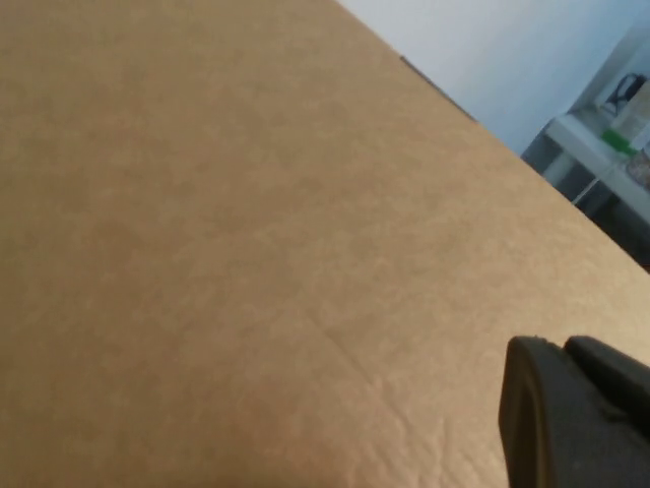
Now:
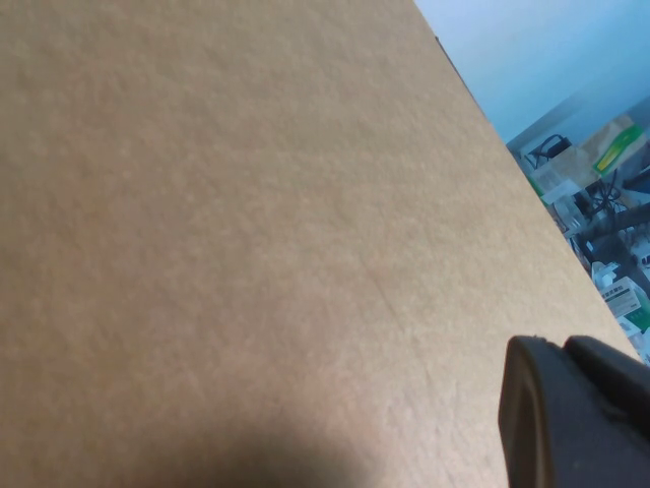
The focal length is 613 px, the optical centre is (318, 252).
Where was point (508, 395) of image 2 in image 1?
on the gripper
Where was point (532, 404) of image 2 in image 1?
on the gripper
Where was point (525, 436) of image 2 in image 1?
on the gripper
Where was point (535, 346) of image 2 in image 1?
on the gripper
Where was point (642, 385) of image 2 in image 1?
on the gripper
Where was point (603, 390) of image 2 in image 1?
on the gripper
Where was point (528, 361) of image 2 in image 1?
on the gripper
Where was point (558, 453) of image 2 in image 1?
on the gripper
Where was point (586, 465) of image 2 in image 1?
on the gripper
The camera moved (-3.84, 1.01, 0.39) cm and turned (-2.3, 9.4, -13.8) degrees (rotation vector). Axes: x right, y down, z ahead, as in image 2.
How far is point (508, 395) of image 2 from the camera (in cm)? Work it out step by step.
Same point in image 1: it moves with the camera, so can't triangulate
Depth by eye ~ 11.2 cm
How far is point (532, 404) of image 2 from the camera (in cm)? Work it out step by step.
Same point in image 1: it moves with the camera, so can't triangulate
Depth by eye ~ 9.4 cm
